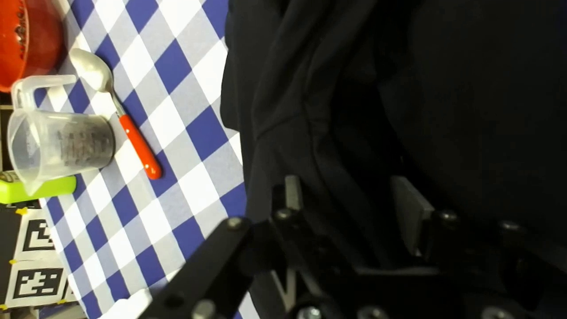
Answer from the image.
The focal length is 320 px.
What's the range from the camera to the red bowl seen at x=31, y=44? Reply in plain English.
Estimated at 39.0 centimetres.

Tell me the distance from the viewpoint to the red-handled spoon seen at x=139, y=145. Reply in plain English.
36.2 centimetres or so.

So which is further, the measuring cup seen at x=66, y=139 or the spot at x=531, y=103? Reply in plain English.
The more distant is the measuring cup seen at x=66, y=139.

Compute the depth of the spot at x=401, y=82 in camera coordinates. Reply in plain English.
Depth: 15.3 centimetres.

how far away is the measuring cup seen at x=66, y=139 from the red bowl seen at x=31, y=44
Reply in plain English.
14.1 centimetres or so.

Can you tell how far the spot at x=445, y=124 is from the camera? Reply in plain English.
It's about 14.6 centimetres away.

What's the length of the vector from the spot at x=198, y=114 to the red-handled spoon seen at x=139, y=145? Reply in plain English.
Straight line: 9.3 centimetres.

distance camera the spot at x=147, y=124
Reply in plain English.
About 36.3 centimetres from the camera.

